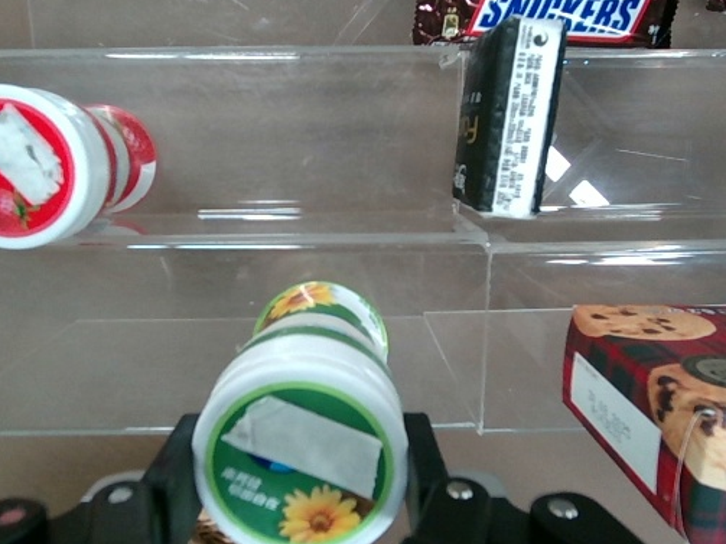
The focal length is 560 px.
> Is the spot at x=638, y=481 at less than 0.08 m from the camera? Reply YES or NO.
NO
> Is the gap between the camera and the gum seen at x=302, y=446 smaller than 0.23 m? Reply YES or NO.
YES
